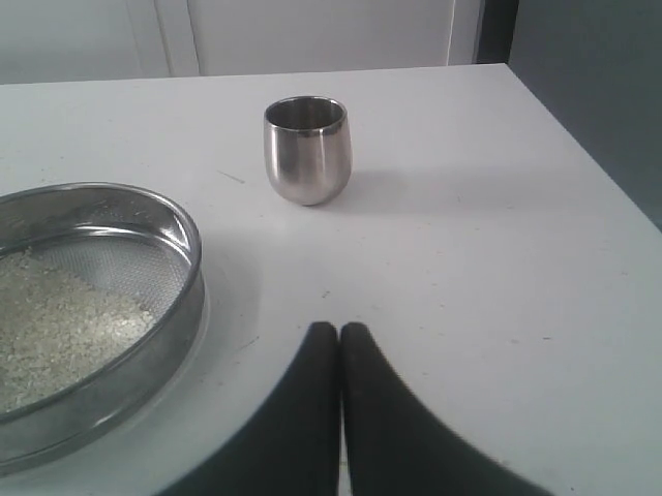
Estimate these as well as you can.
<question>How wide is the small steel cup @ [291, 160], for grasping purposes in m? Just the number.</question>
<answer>0.071</answer>
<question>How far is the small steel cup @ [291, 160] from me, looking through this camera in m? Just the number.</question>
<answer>0.403</answer>
